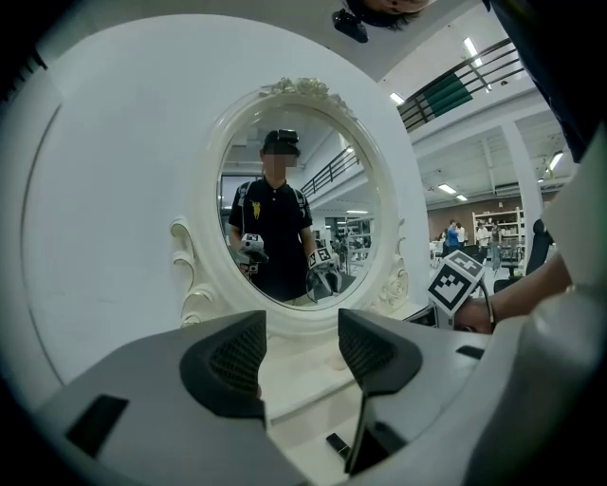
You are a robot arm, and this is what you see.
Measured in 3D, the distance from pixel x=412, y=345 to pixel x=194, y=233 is 12 inches.
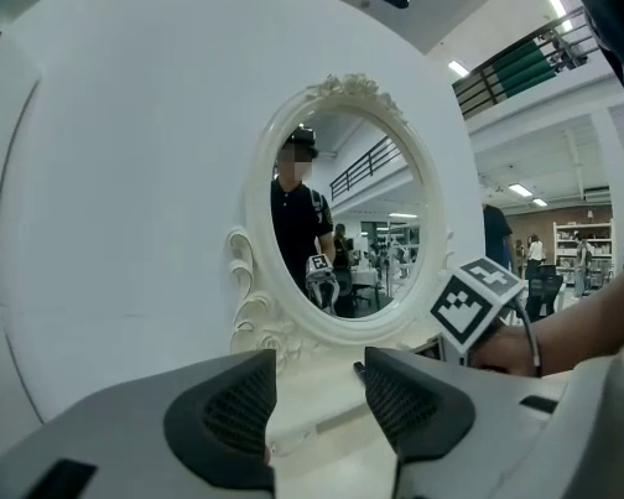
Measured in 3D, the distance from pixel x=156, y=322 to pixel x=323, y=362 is 16 inches.
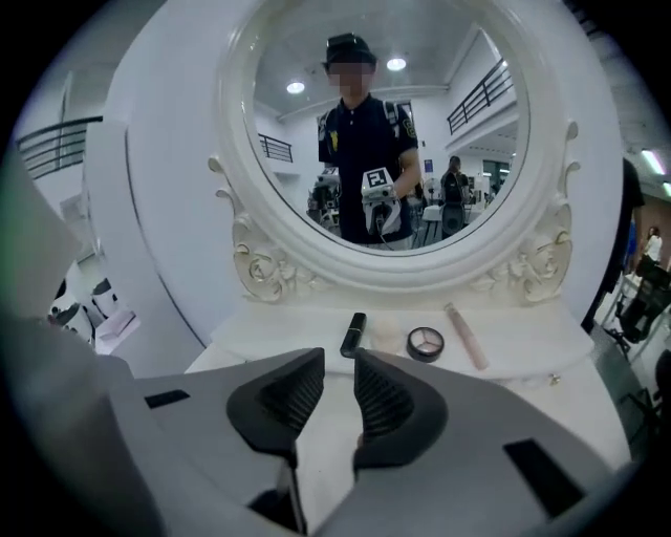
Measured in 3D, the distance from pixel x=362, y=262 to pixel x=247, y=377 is 8 inches.
